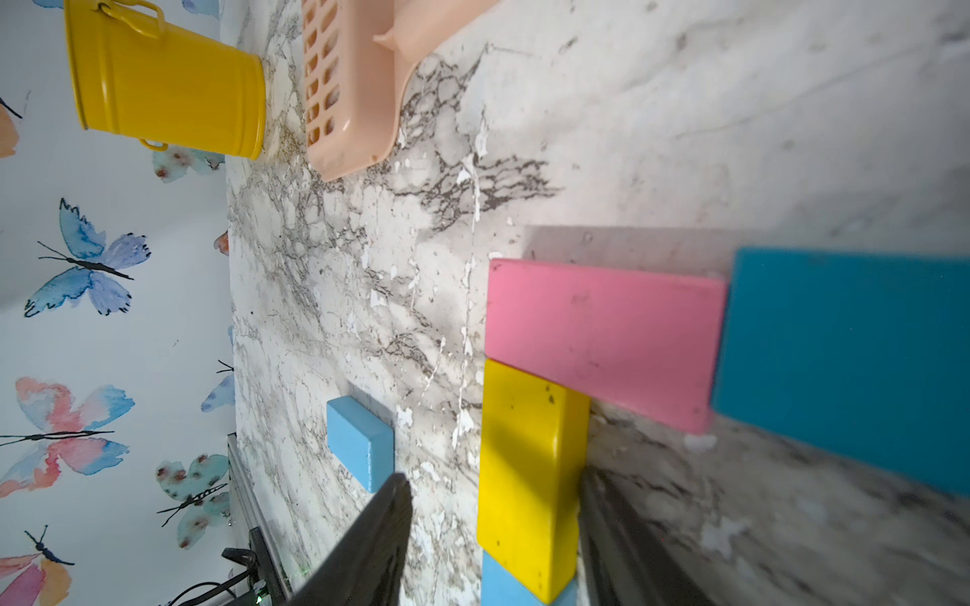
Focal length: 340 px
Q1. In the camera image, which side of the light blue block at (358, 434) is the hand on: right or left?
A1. right

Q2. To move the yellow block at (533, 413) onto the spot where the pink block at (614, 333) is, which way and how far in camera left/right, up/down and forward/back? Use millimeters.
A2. right 16 mm, up 22 mm, back 17 mm

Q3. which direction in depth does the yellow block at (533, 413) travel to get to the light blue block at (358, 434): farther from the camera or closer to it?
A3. farther

